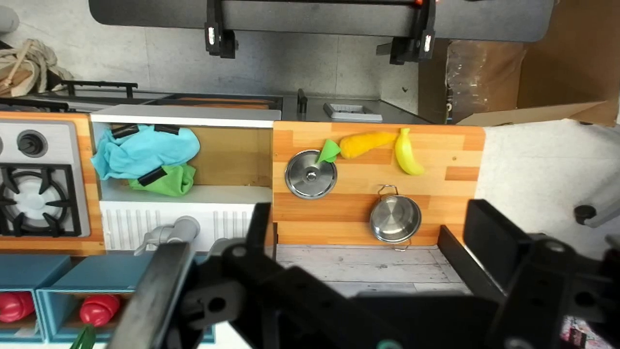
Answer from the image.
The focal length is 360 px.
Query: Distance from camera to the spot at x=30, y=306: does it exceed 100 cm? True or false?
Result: False
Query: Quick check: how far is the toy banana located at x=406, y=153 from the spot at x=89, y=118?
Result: 57.0 cm
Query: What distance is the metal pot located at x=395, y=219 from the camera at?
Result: 69.6 cm
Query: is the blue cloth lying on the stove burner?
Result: no, it's beside the stove
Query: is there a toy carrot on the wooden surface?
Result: yes, there's an orange carrot with a green top on it.
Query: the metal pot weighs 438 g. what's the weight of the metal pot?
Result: 438 g
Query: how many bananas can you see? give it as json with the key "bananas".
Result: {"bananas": 1}
